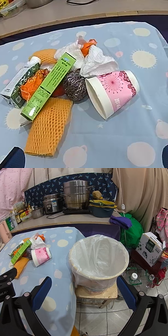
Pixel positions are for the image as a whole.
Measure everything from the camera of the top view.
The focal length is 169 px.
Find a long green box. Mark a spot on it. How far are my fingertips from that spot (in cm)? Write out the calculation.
Where the fingertips would meet: pixel (91, 140), depth ≈ 13.1 cm
Long green box: pixel (49, 86), depth ≈ 31.1 cm
Forward = object depth - fingertip depth = 31.1 - 13.1 = 18.0 cm
Right of the fingertips ≈ -8.1 cm
Down from the fingertips ≈ -5.5 cm
Straight-line distance = sqrt(forward^2 + right^2 + down^2) = sqrt(18.0^2 + (-8.1)^2 + (-5.5)^2) = 20.5 cm
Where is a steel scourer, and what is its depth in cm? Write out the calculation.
Pixel: (74, 88)
Edges: (71, 71), (77, 102)
Apparent span = sqrt((77 - 71)^2 + (102 - 71)^2) = 32 px
Actual span ≈ 6.4 cm
Depth = focal length * actual span / apparent span = 169 * 6.4 / 32 = 33.8 cm
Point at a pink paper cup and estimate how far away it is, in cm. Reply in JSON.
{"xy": [114, 90], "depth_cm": 29.3}
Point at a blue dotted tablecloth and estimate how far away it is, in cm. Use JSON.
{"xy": [105, 166], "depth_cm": 25.2}
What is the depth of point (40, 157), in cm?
28.1
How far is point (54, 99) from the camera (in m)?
0.341
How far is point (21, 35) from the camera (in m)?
0.660
